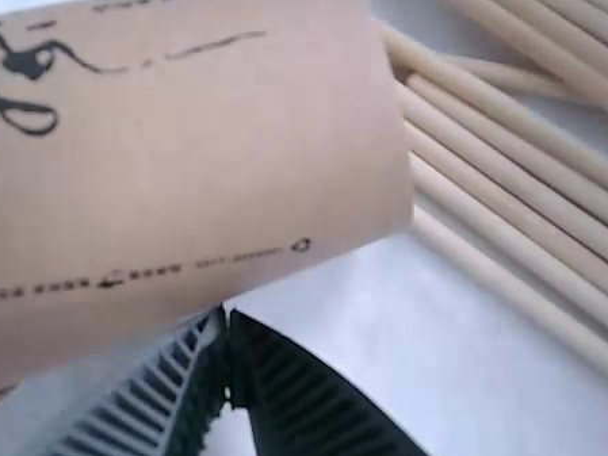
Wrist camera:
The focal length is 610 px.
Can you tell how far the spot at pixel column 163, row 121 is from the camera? 84 millimetres.
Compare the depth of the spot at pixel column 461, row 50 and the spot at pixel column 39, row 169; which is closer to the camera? The spot at pixel column 39, row 169.
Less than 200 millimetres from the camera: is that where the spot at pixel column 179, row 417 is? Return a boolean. True
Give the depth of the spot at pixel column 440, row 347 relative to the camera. 137 millimetres.
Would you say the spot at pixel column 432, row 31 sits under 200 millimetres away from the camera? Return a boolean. True
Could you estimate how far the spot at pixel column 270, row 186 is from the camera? 90 millimetres.
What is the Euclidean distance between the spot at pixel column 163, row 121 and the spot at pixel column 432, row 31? 84 millimetres.
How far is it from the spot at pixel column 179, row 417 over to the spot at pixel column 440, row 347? 59 millimetres.
